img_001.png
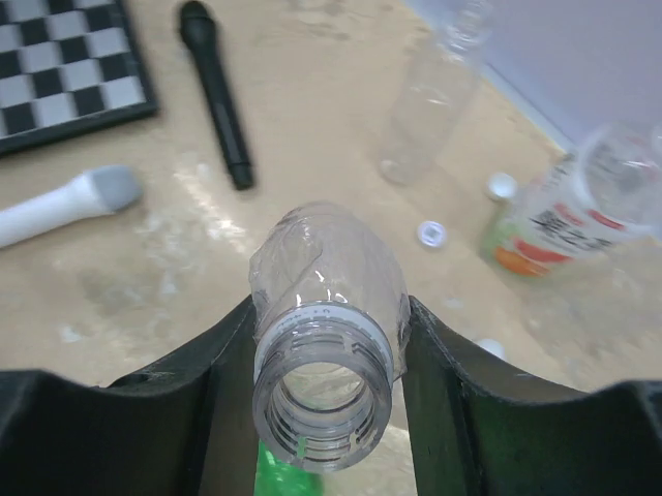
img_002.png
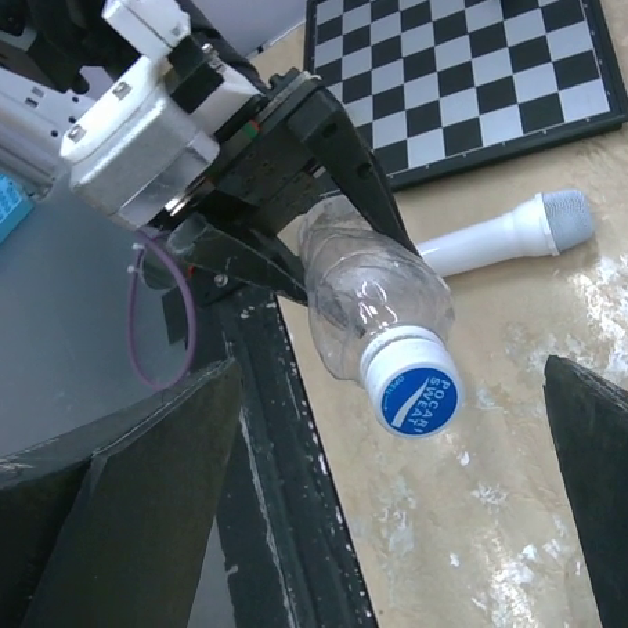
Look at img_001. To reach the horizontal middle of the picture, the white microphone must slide right.
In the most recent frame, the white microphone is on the right.
